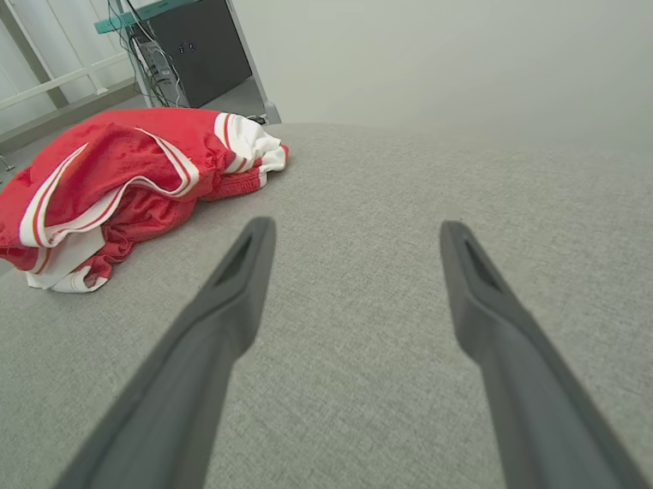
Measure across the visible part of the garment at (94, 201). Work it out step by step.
Real size ≈ 24.6 cm
Opposite edges: (3, 259), (236, 114)
Size in the image = √((236 − 3)² + (259 − 114)²) = 274 px
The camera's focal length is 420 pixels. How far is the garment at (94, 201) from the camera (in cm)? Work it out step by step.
Depth = focal length × real size ÷ size in the image = 420 × 24.6 ÷ 274 = 37.7 cm
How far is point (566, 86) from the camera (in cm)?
61.4
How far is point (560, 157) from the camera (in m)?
0.369
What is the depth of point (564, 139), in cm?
65.4
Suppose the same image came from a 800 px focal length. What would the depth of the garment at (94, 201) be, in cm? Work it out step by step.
Depth = focal length × real size ÷ size in the image = 800 × 24.6 ÷ 274 = 71.8 cm
